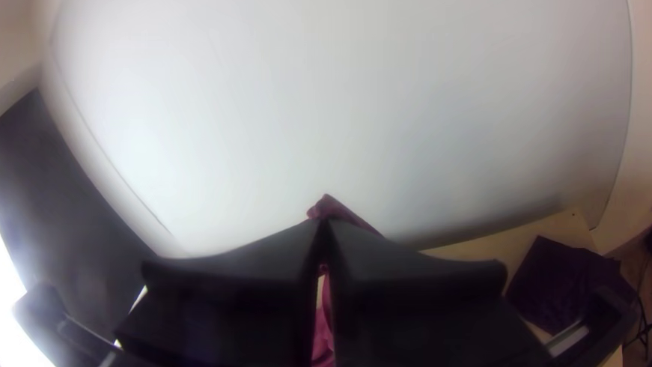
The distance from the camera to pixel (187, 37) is 460 mm.
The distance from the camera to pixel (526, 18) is 282 mm.
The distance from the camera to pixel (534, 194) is 517 mm.
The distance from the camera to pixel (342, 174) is 610 mm.
